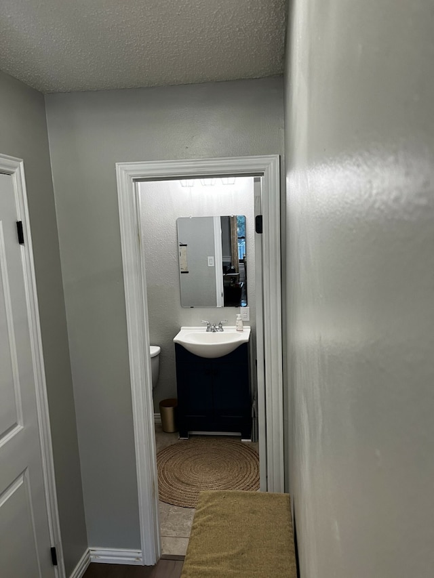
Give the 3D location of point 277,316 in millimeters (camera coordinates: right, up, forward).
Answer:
(287, -133, 2127)

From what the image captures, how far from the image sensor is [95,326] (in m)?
2.26

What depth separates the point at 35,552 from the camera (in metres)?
2.01

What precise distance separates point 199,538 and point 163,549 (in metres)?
1.39

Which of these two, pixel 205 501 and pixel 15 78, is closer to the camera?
pixel 205 501

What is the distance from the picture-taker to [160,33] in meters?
1.55

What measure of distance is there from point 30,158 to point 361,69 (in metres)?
2.02

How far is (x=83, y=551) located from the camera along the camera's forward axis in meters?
2.38

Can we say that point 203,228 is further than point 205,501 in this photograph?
Yes

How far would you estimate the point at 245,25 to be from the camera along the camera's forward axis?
1.52 meters

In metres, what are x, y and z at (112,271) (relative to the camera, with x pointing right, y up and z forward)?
(-0.52, 0.09, 2.21)

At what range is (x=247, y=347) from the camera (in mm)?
3514

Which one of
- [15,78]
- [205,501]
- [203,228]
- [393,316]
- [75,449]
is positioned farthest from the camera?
[203,228]

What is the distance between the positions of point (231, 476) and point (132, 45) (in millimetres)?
2806

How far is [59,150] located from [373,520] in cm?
224

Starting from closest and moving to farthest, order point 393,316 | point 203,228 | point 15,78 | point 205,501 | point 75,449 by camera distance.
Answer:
point 393,316, point 205,501, point 15,78, point 75,449, point 203,228

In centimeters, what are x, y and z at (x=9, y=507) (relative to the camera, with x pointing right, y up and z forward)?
(-86, -91, 186)

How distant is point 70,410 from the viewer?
2.29 metres

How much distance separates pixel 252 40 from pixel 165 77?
483mm

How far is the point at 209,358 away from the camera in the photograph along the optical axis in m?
3.55

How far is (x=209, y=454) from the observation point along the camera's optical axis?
354cm

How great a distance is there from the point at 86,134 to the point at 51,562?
6.72ft

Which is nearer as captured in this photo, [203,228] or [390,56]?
[390,56]
